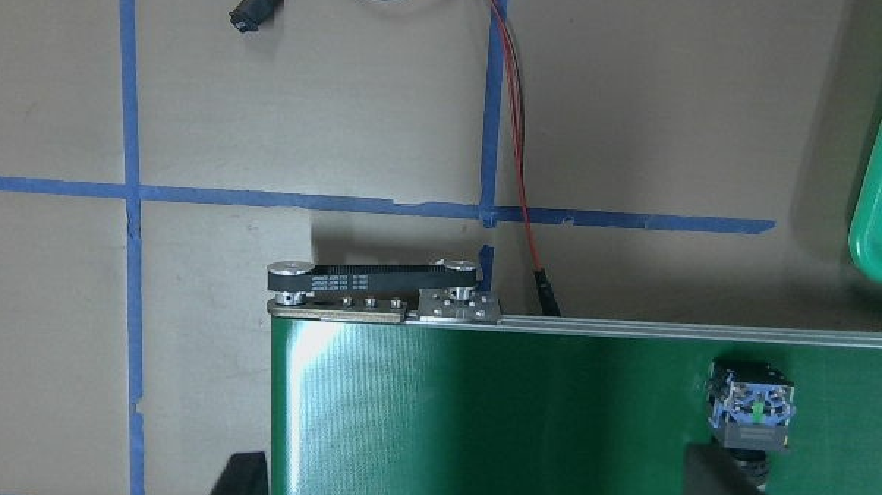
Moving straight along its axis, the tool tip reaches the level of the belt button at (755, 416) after 20 cm.
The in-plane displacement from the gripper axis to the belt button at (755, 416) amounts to 17 cm right and 7 cm down.
